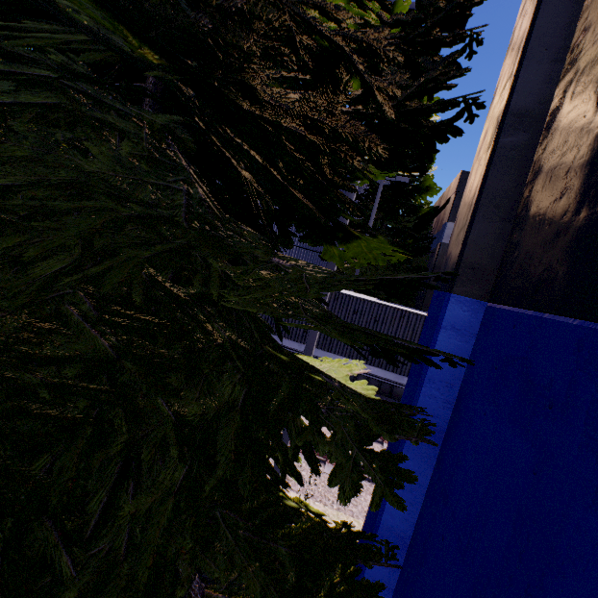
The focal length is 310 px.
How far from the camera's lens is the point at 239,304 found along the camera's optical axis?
124 centimetres

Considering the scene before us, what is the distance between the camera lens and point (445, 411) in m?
4.22

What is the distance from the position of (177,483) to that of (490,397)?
3068mm

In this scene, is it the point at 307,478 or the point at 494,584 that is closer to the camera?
the point at 494,584

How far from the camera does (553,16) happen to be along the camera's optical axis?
3675 millimetres

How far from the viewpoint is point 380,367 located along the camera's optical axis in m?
11.6

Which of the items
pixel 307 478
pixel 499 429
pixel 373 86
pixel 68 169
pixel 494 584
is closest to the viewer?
pixel 373 86

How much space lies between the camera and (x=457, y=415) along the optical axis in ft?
13.1

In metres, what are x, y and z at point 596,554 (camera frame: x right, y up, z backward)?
(1.57, -1.35, -1.62)

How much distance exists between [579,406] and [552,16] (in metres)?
4.63

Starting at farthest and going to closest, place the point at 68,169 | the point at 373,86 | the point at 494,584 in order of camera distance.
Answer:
the point at 494,584 → the point at 68,169 → the point at 373,86

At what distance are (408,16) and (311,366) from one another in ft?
11.0

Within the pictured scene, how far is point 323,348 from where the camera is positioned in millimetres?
12048

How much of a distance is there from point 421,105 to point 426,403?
363 centimetres

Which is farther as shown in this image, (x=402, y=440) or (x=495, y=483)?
(x=402, y=440)

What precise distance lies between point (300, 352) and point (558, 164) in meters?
9.93

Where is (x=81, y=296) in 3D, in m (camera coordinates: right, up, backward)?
(-1.26, 0.01, -1.80)

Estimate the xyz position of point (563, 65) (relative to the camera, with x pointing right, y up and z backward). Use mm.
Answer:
(3222, 2832, -3679)

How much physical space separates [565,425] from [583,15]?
4.67 metres

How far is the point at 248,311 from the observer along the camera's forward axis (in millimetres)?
2842

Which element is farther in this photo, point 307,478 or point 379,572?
point 307,478

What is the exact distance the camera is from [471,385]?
3803 millimetres

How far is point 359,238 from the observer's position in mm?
4471
